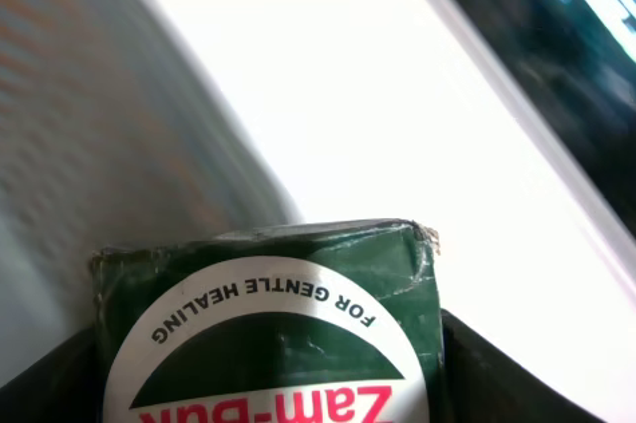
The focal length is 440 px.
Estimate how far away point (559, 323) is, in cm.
45.8
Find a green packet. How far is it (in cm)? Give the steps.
Location: (268, 324)
Endpoints: (96, 336), (440, 318)
Apparent span = sqrt((440 - 96)^2 + (336 - 318)^2) = 344 px
Actual span: about 6.0 cm
Distance = focal length * actual span / apparent span = 440 * 6.0 / 344 = 7.7 cm
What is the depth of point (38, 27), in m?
0.29
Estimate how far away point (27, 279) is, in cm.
37.3
